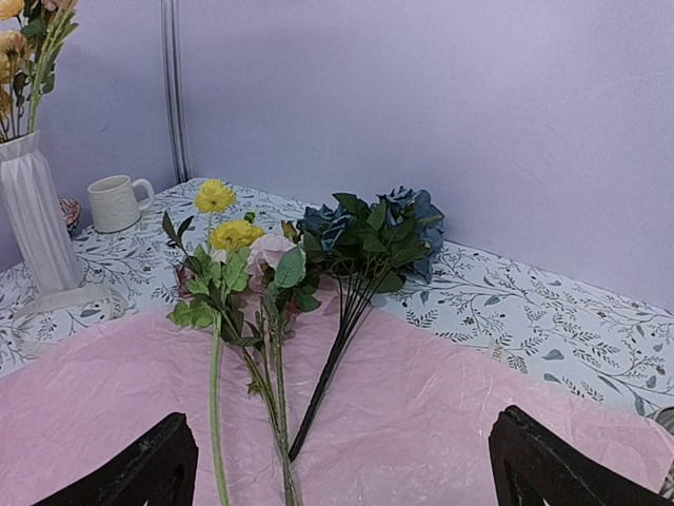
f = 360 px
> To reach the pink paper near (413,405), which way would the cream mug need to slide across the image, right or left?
right
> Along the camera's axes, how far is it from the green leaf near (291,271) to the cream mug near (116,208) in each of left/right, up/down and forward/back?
left by 360 mm; up by 103 mm; forward by 168 mm
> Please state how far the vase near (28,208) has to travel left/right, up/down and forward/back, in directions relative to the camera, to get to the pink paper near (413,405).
right by 474 mm; down by 199 mm; back by 38 mm
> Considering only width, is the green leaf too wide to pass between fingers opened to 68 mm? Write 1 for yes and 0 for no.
0
